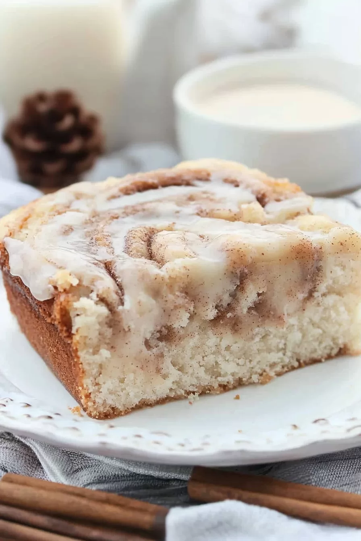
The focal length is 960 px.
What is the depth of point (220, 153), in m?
0.436
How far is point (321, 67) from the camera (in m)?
0.468
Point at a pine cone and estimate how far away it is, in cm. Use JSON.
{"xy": [53, 140], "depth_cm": 48.3}
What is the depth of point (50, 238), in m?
0.343
